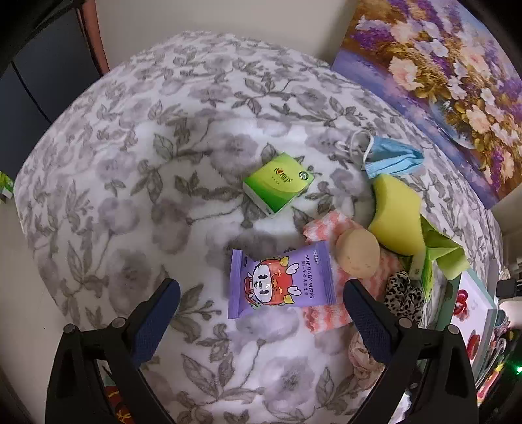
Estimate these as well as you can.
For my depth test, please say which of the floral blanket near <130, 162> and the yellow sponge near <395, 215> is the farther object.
Of the floral blanket and the yellow sponge near <395, 215>, the more remote from the camera is the floral blanket.
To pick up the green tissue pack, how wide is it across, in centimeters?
Side to side, the width of the green tissue pack is about 4.8 cm.
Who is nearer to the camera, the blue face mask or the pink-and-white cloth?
Comparing the blue face mask and the pink-and-white cloth, the smaller distance from the camera belongs to the pink-and-white cloth.
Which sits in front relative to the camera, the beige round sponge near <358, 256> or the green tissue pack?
Of the beige round sponge near <358, 256> and the green tissue pack, the camera is closer to the beige round sponge.
